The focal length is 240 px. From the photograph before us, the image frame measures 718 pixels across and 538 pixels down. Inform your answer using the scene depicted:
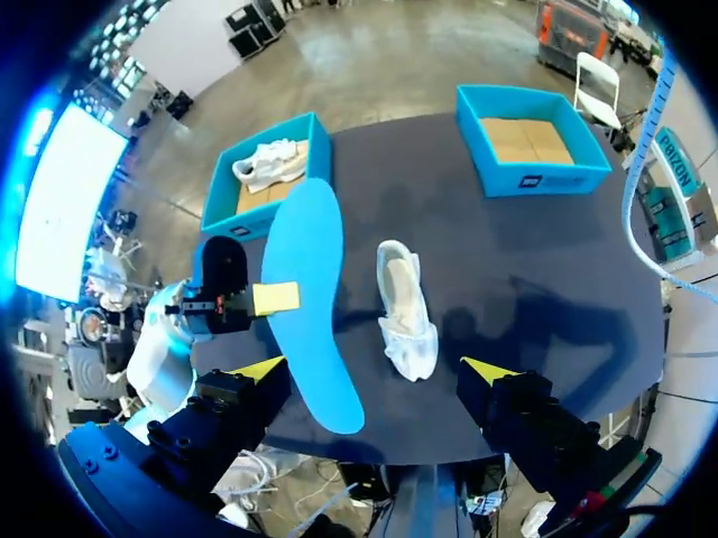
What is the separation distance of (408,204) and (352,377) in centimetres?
43.9

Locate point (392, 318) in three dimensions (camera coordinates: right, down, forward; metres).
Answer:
(0.031, 0.078, 0.419)

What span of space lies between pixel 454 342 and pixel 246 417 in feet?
1.585

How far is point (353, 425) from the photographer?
8.11 inches

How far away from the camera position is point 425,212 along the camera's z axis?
21.74 inches

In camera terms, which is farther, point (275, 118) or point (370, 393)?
point (275, 118)

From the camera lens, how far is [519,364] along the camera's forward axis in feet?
1.425

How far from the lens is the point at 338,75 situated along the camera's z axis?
74.18 inches

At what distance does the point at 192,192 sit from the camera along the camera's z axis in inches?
80.27

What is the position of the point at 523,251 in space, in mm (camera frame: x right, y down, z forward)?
(353, -57, 480)

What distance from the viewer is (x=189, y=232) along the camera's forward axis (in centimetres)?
192.5

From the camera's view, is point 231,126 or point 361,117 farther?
point 231,126

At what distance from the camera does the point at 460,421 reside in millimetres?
438

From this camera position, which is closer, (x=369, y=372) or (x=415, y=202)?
(x=369, y=372)

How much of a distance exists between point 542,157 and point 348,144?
595mm

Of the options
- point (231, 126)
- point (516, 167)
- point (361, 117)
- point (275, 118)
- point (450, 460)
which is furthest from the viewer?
point (231, 126)

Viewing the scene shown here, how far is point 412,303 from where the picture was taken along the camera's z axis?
479 millimetres

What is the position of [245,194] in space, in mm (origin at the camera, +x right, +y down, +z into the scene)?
(-451, -283, 700)

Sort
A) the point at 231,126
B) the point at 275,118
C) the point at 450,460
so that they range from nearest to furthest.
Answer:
the point at 450,460
the point at 275,118
the point at 231,126

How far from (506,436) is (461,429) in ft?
1.656

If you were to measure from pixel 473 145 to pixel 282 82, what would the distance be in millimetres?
3070

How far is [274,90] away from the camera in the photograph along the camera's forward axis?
2104 mm

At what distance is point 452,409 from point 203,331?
0.500m
